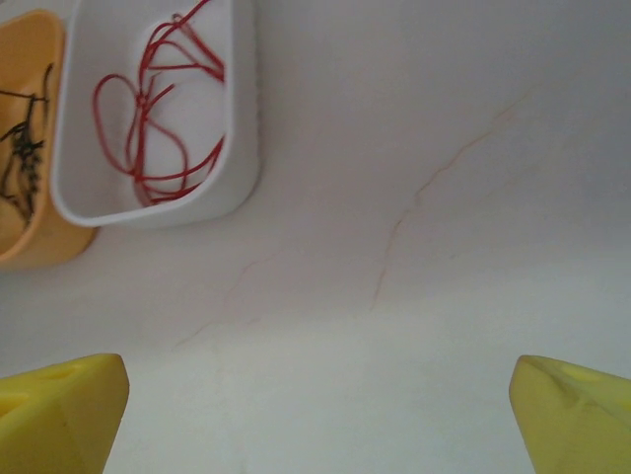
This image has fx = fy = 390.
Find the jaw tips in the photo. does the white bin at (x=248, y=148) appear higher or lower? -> higher
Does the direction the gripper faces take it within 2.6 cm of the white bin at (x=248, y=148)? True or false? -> false
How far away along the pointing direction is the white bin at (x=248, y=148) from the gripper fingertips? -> approx. 21.1 cm
